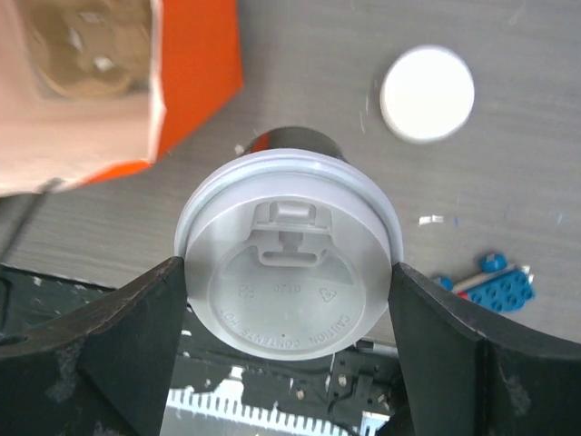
Query: How far from the camera would you say the white lid at pixel (427, 90) is? (Unit: cm) Return JSON.
Result: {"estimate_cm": 39.9}
Query: Ignore everything else; how wide is the white lid at pixel (427, 90)? (Unit: cm) Return JSON.
Result: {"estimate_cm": 9.3}
